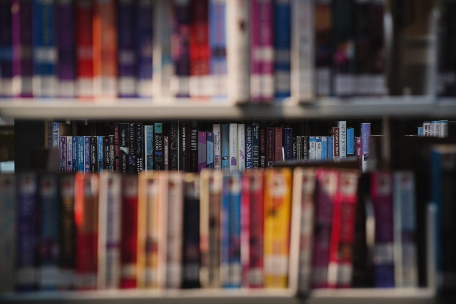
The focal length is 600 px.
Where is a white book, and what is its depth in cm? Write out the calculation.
Position in the image: (109, 230)
Opposite edges: (107, 287), (111, 173)
Size in pixels = √((111 − 107)² + (287 − 173)²) = 114 px
Actual size ≈ 19.5 cm
Depth = focal length × actual size ÷ size in pixels = 600 × 19.5 ÷ 114 = 102.6 cm
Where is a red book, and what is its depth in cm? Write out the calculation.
Position in the image: (86, 229)
Opposite edges: (86, 175), (86, 289)
Size in pixels = 289 − 175 = 114 px
Actual size ≈ 19.6 cm
Depth = focal length × actual size ÷ size in pixels = 600 × 19.6 ÷ 114 = 103.2 cm
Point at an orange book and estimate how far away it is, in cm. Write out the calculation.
Position in the image: (277, 226)
Opposite edges: (275, 287), (278, 169)
Size in pixels = √((278 − 275)² + (287 − 169)²) = 118 px
Actual size ≈ 20.4 cm
Depth = focal length × actual size ÷ size in pixels = 600 × 20.4 ÷ 118 = 103.7 cm
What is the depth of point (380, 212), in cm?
102.9
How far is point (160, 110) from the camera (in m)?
1.016
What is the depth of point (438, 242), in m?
1.015
